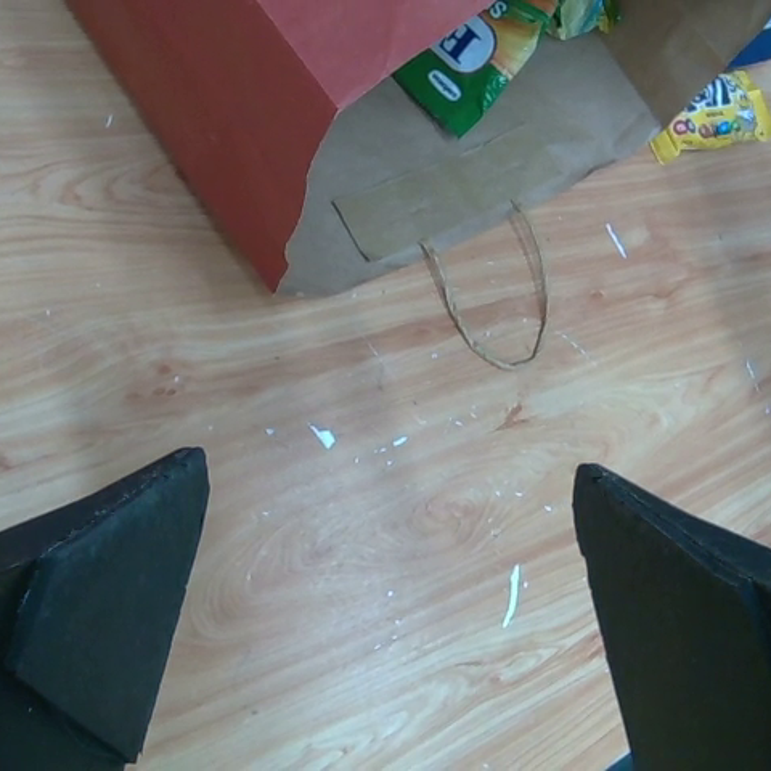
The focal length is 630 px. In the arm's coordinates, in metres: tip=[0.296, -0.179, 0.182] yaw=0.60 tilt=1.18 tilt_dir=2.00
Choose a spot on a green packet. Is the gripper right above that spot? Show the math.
Green packet: at (456, 79)
Going straight down, the gripper lands at: (256, 516)
Error right in the picture ≈ 0.096 m
Error up in the picture ≈ 0.265 m
Picture right, in the arm's axes = (cos(yaw), sin(yaw)) = (cos(0.60), sin(0.60)) = (0.825, 0.565)
Picture up, in the arm's axes = (-sin(yaw), cos(yaw)) = (-0.565, 0.825)
Move = error right × picture right + error up × picture up = 0.096 × (0.825, 0.565) + 0.265 × (-0.565, 0.825) = (-0.071, 0.273) m
New position = tip + move = (0.296, -0.179) + (-0.071, 0.273) = (0.225, 0.094) m
Length of the move = √((-0.071)² + 0.273²) = 0.282 m
Lined up (within 0.02 m)? 0.282 ≥ 0.02, so no
